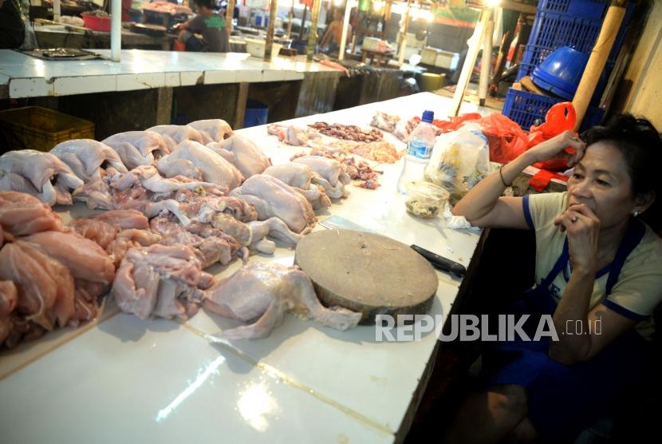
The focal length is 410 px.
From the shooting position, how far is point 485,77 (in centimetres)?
722

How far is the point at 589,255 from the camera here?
1887 millimetres

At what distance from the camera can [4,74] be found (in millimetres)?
3811

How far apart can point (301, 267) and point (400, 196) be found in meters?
1.43

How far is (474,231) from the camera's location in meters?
2.62

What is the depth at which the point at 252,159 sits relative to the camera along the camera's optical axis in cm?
266

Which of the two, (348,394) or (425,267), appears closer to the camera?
(348,394)

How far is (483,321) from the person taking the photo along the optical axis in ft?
9.05

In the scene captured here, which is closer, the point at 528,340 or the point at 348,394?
the point at 348,394

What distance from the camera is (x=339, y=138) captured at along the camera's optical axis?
13.7 ft

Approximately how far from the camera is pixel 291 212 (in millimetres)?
2166

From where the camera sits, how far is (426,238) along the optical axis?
2428 millimetres

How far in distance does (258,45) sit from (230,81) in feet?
8.02

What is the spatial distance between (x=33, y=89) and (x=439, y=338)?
432cm

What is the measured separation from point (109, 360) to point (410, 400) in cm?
94

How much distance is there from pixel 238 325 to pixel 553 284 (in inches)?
70.0

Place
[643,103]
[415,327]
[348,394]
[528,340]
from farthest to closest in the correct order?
[643,103] > [528,340] > [415,327] > [348,394]

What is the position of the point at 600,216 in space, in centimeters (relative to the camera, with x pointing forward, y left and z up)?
(202, -131, 3)

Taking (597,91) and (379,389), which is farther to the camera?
(597,91)

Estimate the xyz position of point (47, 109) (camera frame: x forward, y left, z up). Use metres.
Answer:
(4.36, 2.98, 1.18)

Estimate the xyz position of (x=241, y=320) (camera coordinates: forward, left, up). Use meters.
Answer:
(1.51, 0.33, -0.36)

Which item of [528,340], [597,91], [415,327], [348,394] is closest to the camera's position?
[348,394]

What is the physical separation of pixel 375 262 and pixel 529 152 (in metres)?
1.34
